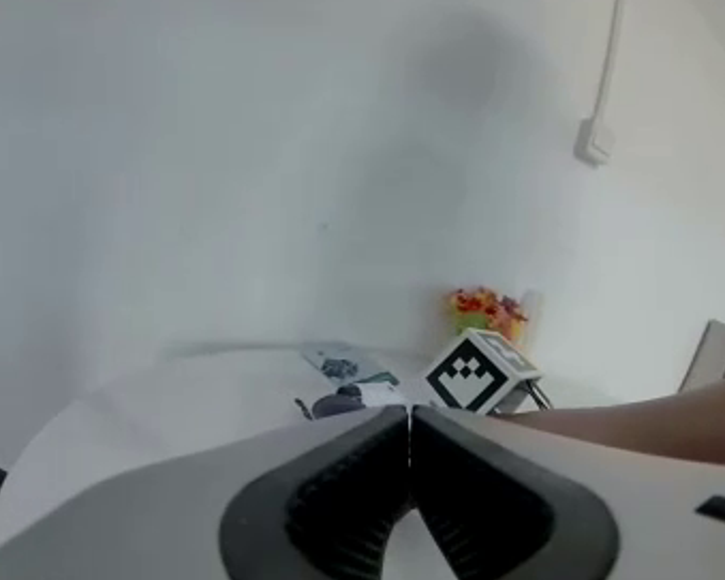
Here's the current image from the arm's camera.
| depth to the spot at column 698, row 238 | 75 cm |
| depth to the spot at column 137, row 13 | 39 cm |
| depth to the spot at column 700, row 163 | 66 cm |
